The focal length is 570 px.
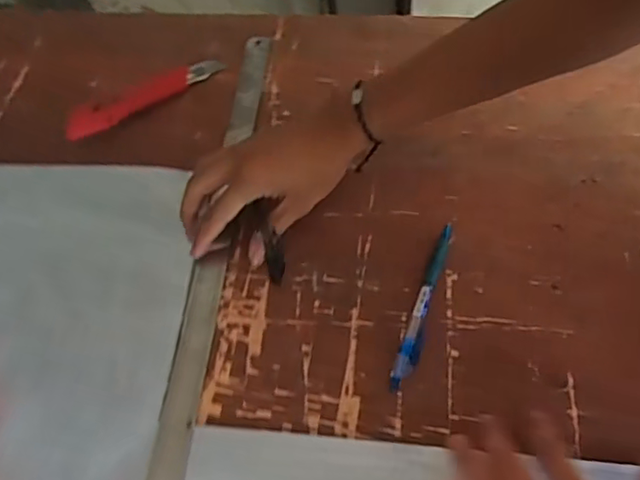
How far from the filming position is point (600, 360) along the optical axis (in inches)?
16.03

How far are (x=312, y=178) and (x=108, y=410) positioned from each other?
0.739ft

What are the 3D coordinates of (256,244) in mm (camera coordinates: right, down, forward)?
(-51, 4, 456)

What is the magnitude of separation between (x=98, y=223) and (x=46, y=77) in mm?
200

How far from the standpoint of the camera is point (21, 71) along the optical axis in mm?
596

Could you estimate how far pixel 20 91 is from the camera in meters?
0.577

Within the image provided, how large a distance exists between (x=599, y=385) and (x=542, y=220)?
0.452 feet

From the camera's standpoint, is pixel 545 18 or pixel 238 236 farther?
pixel 238 236

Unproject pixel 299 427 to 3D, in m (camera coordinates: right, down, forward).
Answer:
(-0.014, 0.131, 0.398)

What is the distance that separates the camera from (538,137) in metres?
0.511

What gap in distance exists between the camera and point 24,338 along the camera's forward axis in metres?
0.442

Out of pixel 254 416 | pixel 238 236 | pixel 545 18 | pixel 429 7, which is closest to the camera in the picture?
pixel 545 18

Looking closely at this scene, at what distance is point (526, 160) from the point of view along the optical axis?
0.503 m

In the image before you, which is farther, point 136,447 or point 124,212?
point 124,212

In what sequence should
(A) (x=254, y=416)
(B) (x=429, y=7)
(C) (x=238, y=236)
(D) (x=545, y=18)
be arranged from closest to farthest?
(D) (x=545, y=18)
(A) (x=254, y=416)
(C) (x=238, y=236)
(B) (x=429, y=7)

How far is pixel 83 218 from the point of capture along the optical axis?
1.616ft

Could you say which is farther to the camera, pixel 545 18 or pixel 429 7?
pixel 429 7

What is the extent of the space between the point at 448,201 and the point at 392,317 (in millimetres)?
120

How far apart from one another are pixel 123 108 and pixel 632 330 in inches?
18.47

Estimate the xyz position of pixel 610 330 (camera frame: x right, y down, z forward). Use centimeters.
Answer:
(21.3, 6.7, 41.7)

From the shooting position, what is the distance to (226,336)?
0.436 m

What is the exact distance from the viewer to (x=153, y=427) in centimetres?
39.4

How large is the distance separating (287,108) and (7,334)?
312mm
